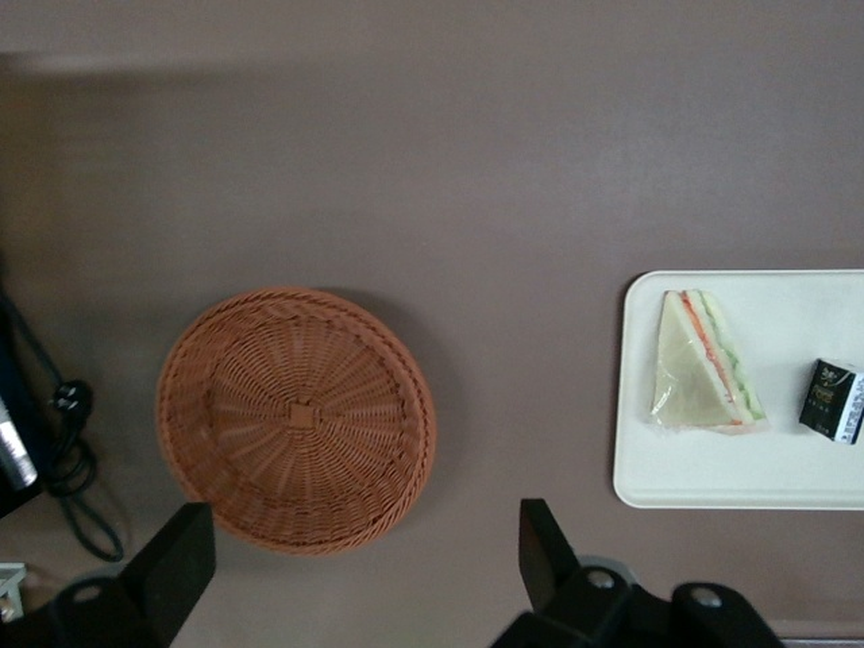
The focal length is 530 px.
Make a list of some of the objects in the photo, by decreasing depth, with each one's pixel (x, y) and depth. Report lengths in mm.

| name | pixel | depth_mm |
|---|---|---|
| brown wicker basket | [305, 425] | 582 |
| wrapped sandwich | [702, 381] | 558 |
| white tray | [782, 321] | 540 |
| small black box | [833, 407] | 513 |

